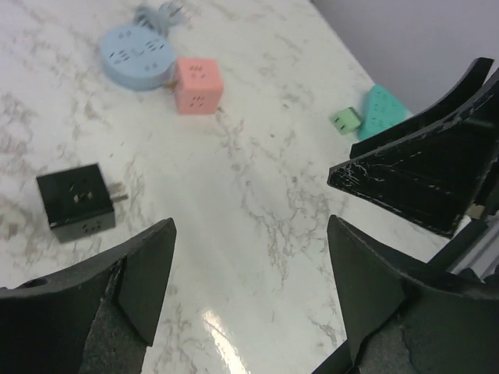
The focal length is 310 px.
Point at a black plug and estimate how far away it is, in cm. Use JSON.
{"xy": [75, 195], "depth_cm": 30.1}
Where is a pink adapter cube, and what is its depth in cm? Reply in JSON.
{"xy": [199, 83], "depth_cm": 42.5}
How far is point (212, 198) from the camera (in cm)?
42.0
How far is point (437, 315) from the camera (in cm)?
6.0
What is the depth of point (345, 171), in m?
0.20
